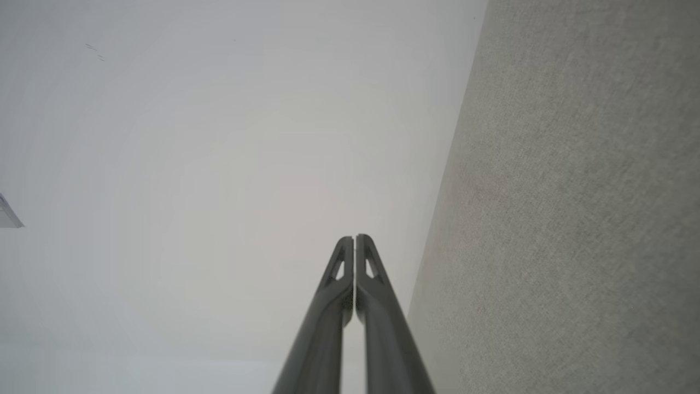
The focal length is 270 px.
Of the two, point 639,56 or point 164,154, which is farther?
point 164,154

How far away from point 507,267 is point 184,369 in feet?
3.155

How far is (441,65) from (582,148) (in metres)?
0.406

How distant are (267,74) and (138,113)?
244 millimetres

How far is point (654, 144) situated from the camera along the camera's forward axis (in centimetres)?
11.7

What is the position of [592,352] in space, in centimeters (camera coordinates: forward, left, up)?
(14.5, -13.4, -8.5)

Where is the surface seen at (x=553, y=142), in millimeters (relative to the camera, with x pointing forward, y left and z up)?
(178, -135, 37)

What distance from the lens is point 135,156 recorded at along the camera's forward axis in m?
0.517

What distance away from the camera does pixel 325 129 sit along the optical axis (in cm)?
52.8

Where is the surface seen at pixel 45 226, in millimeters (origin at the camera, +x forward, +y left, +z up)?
(569, 671, -61)

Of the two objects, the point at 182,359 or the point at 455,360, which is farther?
the point at 182,359

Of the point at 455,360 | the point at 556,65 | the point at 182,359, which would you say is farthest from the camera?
the point at 182,359

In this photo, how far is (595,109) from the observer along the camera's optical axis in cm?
14.8

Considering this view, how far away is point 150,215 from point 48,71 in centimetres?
30.4

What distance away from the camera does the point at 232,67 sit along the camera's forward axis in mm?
469

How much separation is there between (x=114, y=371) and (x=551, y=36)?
3.900 ft

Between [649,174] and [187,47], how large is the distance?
0.571 metres

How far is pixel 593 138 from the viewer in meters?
0.149

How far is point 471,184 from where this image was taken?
29.7 cm

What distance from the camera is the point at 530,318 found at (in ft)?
0.631

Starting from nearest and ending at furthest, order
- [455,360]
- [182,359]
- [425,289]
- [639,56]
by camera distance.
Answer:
[639,56] < [455,360] < [425,289] < [182,359]

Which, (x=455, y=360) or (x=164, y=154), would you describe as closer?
(x=455, y=360)

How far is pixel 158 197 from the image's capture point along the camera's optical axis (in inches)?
22.19
